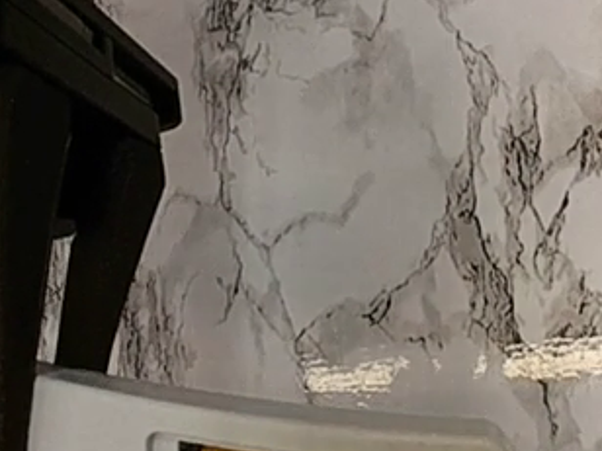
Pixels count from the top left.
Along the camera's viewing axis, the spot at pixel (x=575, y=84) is 0.22 m out.
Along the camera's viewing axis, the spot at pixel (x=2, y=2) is 0.10 m out.
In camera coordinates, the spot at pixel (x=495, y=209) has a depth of 0.23 m.
